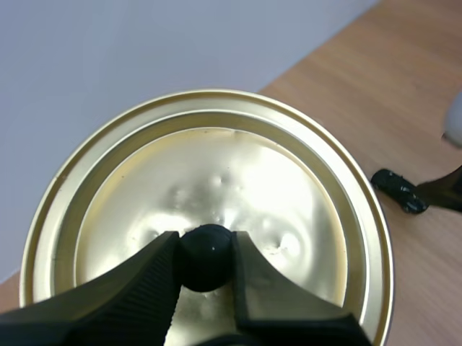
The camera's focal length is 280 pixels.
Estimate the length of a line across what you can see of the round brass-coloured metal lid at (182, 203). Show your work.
Actual size ≈ 16.7 cm
Edges: (48, 189), (386, 226)
Size in pixels = sqrt((386 - 48)^2 + (226 - 189)^2) = 340 px
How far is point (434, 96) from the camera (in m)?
0.390
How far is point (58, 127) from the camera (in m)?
0.283
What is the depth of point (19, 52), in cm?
22.0
